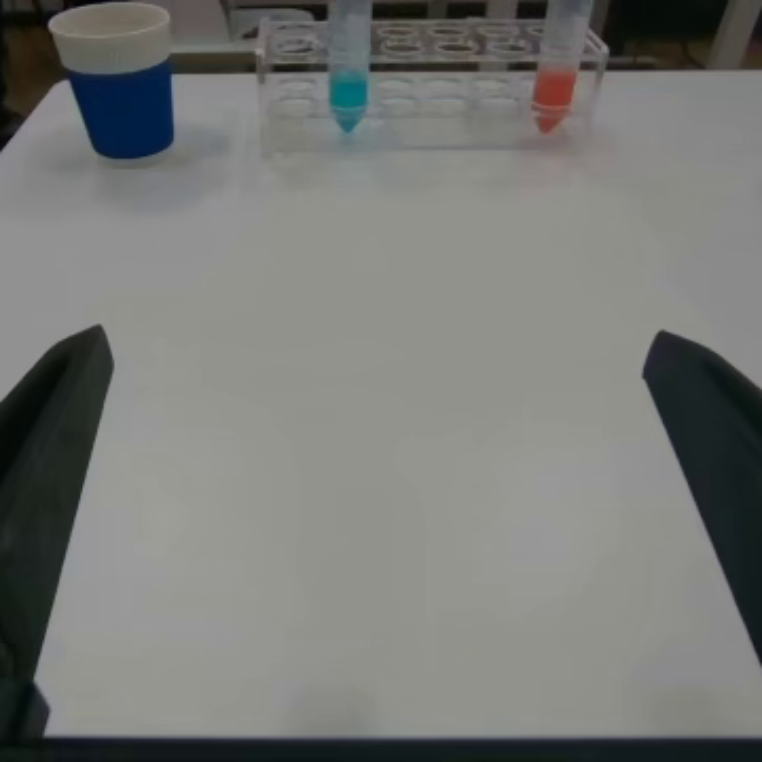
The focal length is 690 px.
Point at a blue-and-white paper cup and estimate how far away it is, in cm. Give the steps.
Location: (121, 106)
Edge pixels: (70, 84), (169, 81)
Apparent size = √((169 - 70)² + (84 - 81)²) = 99 px
Real size ≈ 6.4 cm
Depth = focal length · real size / apparent size = 690 · 6.4 / 99 = 44.6 cm
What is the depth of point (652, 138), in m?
0.517
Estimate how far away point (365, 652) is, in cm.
22.8
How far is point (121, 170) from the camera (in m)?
0.480
